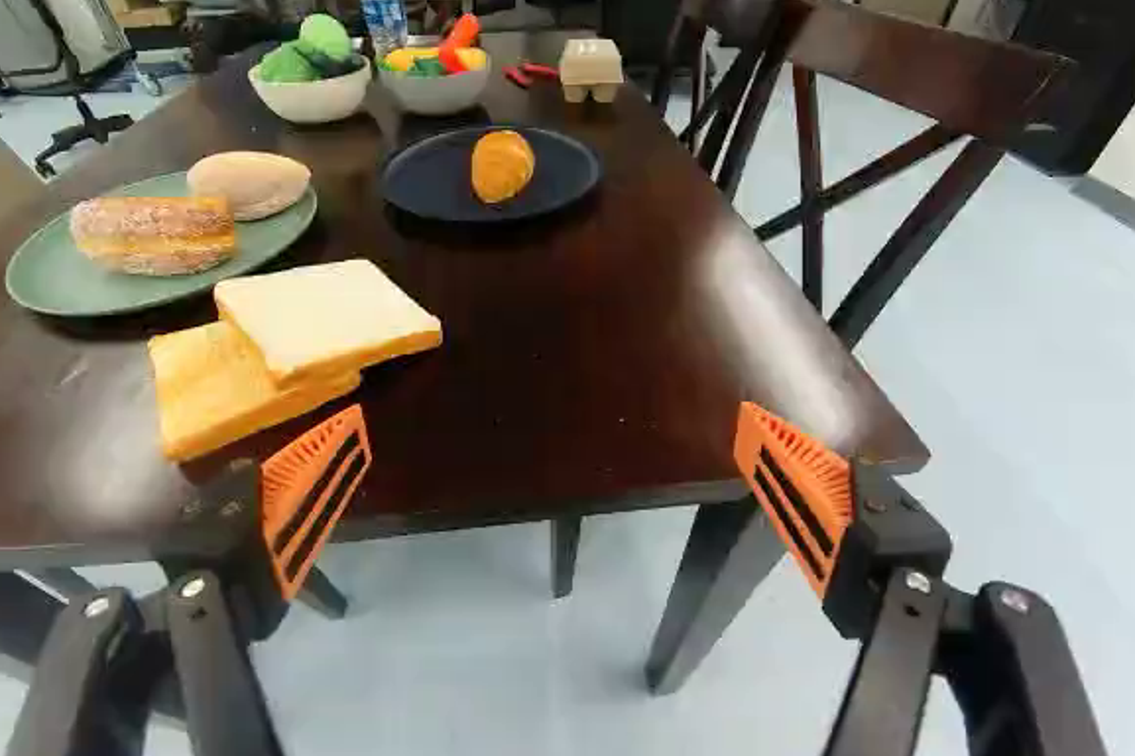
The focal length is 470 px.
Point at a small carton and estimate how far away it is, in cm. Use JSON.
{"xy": [591, 71], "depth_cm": 71.0}
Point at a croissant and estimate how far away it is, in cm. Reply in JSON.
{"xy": [502, 168], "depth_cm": 49.2}
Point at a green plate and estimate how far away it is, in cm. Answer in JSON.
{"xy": [83, 300], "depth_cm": 37.1}
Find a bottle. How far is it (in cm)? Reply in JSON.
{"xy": [382, 2], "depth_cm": 63.5}
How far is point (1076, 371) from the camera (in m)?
1.262
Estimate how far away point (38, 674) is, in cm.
8.6
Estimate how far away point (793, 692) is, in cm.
74.6
